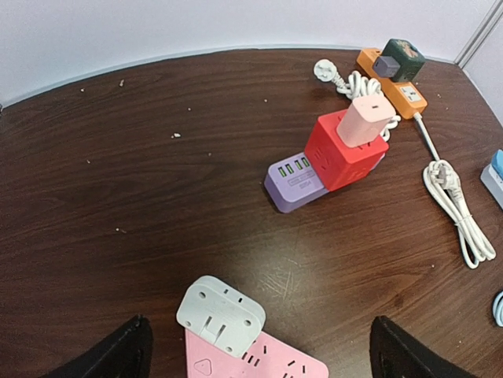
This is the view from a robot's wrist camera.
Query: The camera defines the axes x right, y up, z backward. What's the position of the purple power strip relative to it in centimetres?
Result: 3.7, 1.5, -28.5
